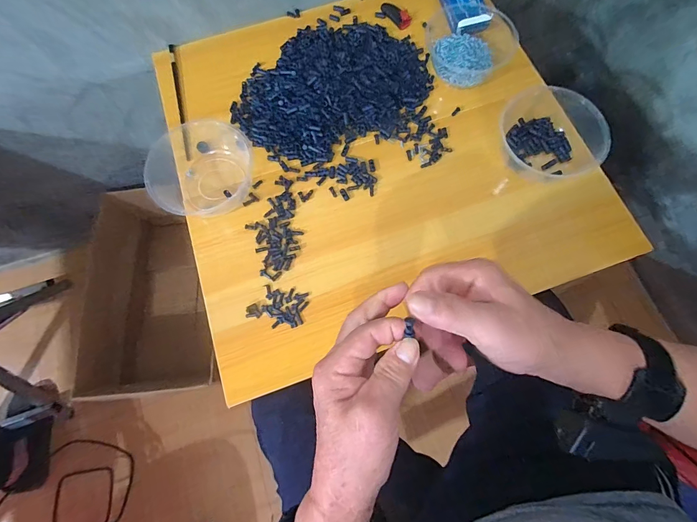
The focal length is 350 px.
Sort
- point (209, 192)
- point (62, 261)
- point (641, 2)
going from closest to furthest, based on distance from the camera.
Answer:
point (209, 192) → point (641, 2) → point (62, 261)

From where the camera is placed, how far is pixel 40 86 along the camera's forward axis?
0.596 meters

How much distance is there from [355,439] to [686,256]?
97.9 centimetres

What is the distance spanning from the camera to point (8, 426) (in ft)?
2.649

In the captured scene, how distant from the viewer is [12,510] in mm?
895

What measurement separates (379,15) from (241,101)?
0.941 feet

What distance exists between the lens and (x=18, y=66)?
1.845ft

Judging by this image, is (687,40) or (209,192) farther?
(687,40)

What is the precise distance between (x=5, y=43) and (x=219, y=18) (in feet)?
1.034

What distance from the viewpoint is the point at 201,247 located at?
494 millimetres

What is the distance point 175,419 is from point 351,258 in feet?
2.424

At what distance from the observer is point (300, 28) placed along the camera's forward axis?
588mm

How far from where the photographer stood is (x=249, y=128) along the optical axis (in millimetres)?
540

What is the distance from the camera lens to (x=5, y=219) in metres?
0.923

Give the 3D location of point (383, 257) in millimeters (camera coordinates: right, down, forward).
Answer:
(49, -6, 481)

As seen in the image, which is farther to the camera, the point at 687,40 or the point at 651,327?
the point at 651,327

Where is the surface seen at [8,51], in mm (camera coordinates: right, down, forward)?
(-520, -323, 539)

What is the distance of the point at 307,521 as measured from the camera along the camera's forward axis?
23.5 cm

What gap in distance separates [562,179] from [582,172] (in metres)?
0.035

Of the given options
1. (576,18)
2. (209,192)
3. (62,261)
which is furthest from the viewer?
(62,261)

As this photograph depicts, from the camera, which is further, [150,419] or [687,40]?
[150,419]

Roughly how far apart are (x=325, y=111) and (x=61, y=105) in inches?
19.69

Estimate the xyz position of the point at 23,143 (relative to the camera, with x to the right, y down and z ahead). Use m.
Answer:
(-0.633, -0.231, 0.695)
